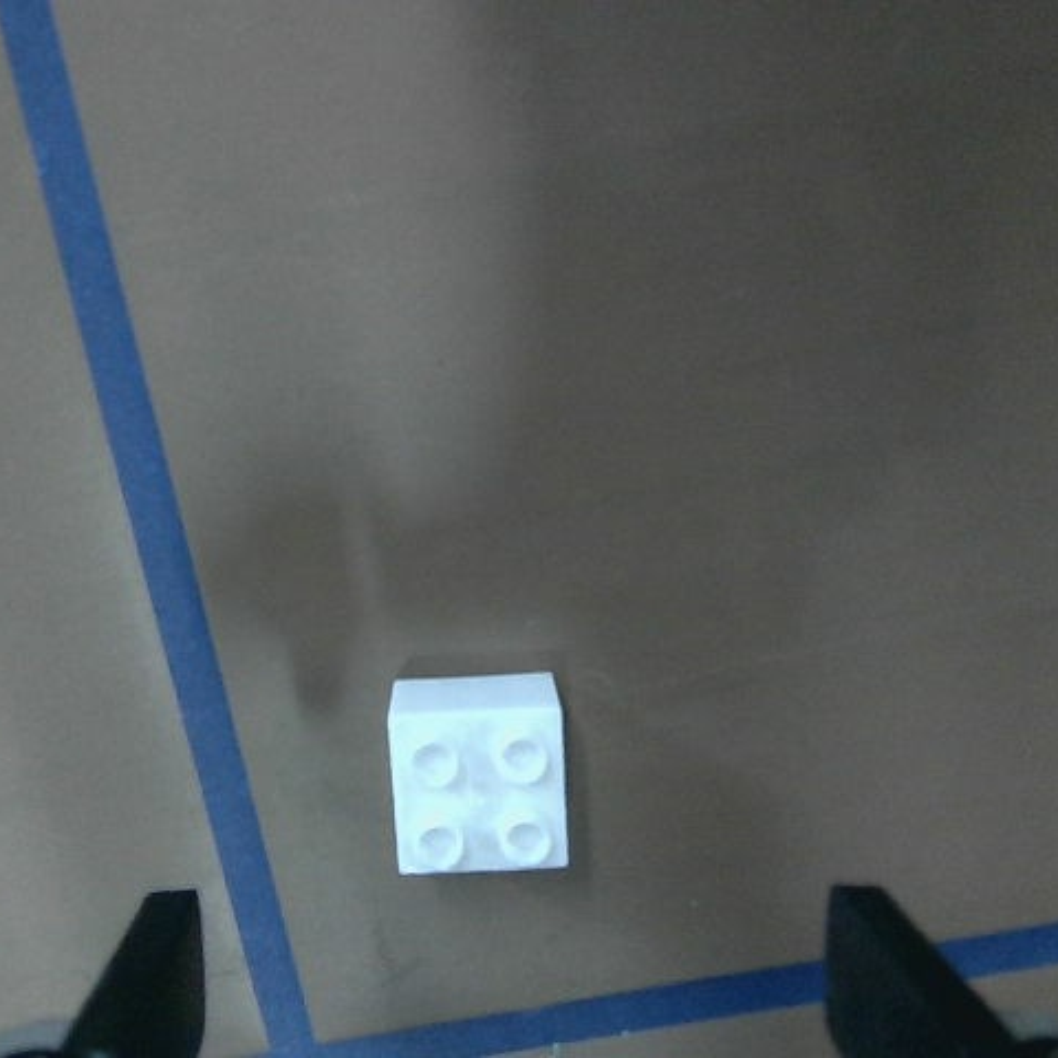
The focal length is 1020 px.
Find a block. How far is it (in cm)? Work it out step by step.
Pixel: (479, 772)
Edge pixels: (474, 674), (482, 870)
Size in pixels = sqrt((482 - 474)^2 + (870 - 674)^2) = 196 px
Actual size ≈ 3.6 cm
Distance = focal length * actual size / size in pixels = 1020 * 3.6 / 196 = 18.7 cm
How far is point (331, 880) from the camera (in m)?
0.215
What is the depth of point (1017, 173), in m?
0.181
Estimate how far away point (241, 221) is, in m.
0.186
